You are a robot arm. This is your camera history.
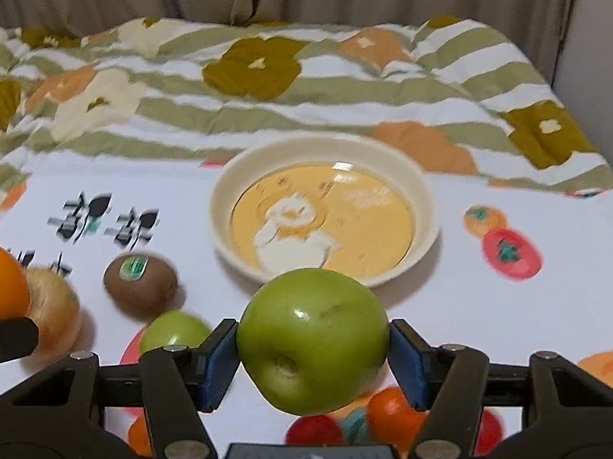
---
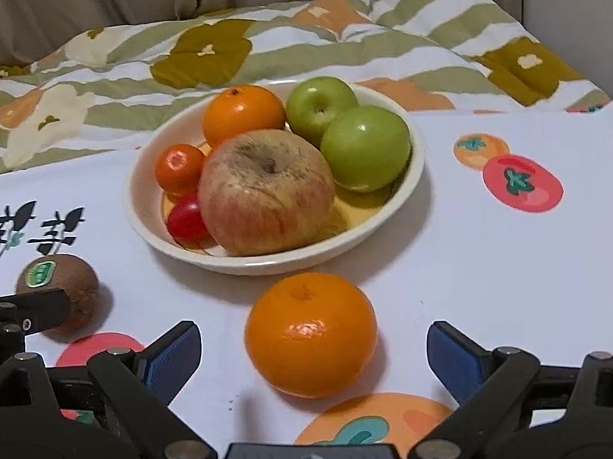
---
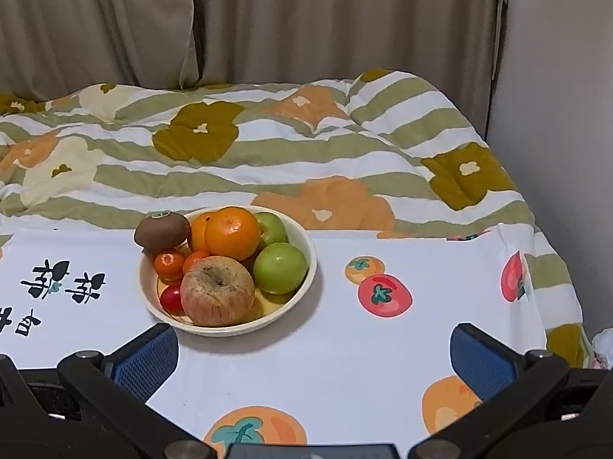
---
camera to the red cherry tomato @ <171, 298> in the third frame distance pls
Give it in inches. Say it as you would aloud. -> Seventeen inches.
